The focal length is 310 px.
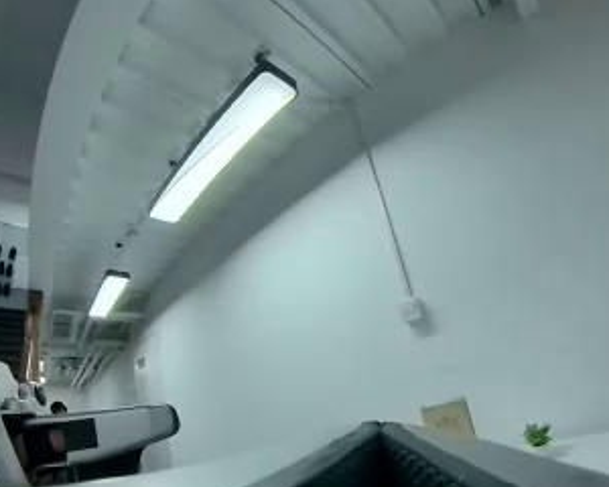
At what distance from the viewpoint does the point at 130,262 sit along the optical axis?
10.394ft

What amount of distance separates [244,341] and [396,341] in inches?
46.61

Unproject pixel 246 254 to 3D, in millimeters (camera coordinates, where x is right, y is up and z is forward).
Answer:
(-409, -75, 2212)

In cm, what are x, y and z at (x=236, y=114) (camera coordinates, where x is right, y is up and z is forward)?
(-30.7, 55.7, 133.3)

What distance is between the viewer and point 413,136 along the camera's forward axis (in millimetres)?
1361

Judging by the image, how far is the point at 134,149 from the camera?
191.0cm

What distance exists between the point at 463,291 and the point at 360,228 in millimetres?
607

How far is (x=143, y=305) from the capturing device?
154.58 inches

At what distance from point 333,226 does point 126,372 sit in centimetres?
449.3

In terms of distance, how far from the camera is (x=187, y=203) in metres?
1.856

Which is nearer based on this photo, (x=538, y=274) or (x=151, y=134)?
(x=538, y=274)

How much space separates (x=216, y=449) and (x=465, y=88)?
113.79 inches

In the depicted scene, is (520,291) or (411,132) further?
(411,132)

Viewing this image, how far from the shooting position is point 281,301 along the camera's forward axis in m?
1.819

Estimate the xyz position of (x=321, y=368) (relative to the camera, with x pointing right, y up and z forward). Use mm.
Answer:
(70, -628, 1480)

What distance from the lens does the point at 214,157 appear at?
1553 millimetres

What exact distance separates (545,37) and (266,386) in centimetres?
234.5

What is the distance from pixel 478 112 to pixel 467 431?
4.156ft

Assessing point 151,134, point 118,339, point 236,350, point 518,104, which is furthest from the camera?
point 118,339

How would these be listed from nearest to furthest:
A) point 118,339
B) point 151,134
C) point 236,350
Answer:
point 151,134 < point 236,350 < point 118,339

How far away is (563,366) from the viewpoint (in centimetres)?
70.7

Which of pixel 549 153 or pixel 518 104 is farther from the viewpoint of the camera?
pixel 518 104

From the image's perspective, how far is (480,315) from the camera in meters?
0.962
